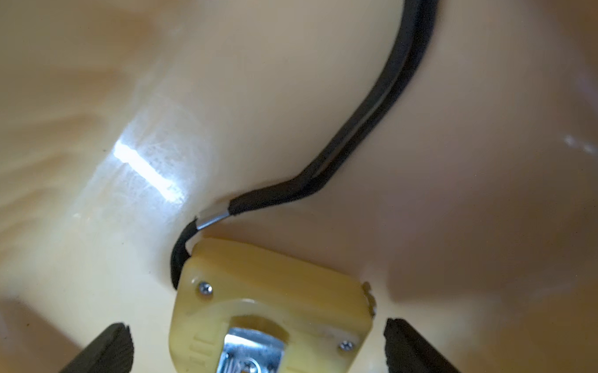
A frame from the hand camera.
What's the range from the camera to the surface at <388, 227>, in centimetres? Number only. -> 10.4
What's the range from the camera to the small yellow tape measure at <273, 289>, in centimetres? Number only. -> 8.9
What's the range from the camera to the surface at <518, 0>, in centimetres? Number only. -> 8.3
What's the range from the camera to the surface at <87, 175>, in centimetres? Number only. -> 9.0
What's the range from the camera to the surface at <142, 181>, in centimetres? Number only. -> 9.3
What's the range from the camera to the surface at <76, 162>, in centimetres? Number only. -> 8.5
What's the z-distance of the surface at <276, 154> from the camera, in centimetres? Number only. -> 9.2
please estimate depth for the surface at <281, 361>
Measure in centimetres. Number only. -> 9.3
